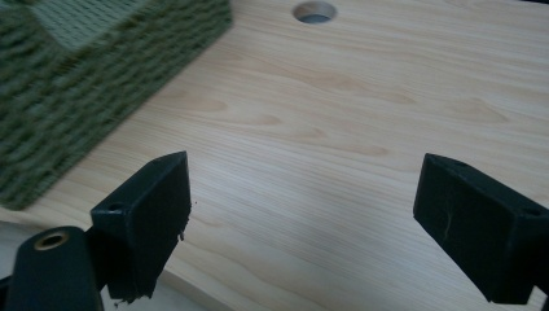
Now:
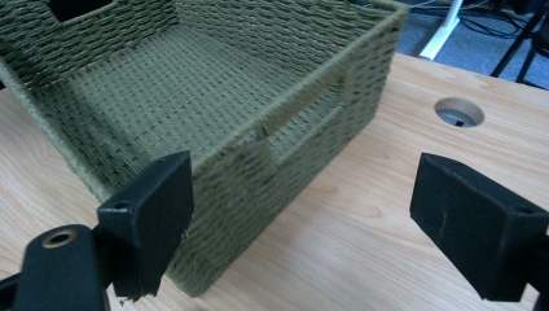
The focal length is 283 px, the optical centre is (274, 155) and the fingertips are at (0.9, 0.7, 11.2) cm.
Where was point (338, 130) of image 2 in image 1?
[170, 28]
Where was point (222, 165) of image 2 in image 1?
out of view
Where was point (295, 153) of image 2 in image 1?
[99, 41]
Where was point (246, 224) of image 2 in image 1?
[63, 124]
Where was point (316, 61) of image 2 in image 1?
out of view
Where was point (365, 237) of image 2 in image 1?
[204, 128]
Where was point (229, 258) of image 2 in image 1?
[54, 166]
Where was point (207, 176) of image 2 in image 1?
out of view
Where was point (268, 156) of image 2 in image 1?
[40, 30]
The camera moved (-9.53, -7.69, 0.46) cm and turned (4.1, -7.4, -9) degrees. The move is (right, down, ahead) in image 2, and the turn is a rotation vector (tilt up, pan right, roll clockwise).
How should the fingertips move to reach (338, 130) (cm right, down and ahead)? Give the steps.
Match in image 1: (170, 28)
Lens distortion: small
Corrected for the turn = (170, 28) rotated by (-4.1, 7.4, 9) degrees = (230, 44)
Parallax in x = 230 - 338 = -108 px
Pixels from centre = 230 - 274 = -44 px
Depth = (focal length * move right - pixels from centre * move ahead) / parallax = (283 * (-9.53) - (-44) * 0.46) / (-108) = (-2696.99 - (-20.24)) / (-108) = -2676.75 / (-108) = 24.8 cm
Right of the camera = (x - centre x) * depth / focal length = (338 - 274) * 24.8 / 283 = 5.6 cm
Down from the camera = (y - centre y) * depth / focal length = (130 - 155) * 24.8 / 283 = -2.2 cm
From the fingertips = (right, down, depth) - fingertips = (5.6, -2.2, 24.8) - (0.9, 0.7, 11.2) = (4.7, -2.9, 13.6) cm
Would closing now pinch that exact spot? no
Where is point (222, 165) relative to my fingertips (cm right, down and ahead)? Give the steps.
Match in image 1: out of view, so can't triangulate
Depth by eye ~ 14.9 cm
Right of the camera = (x - centre x) * depth / focal length = (222 - 274) * 14.9 / 283 = -2.7 cm
Down from the camera = (y - centre y) * depth / focal length = (165 - 155) * 14.9 / 283 = 0.5 cm
From the fingertips = (right, down, depth) - fingertips = (-2.7, 0.5, 14.9) - (0.9, 0.7, 11.2) = (-3.6, -0.2, 3.7) cm
Would closing now pinch that exact spot? no
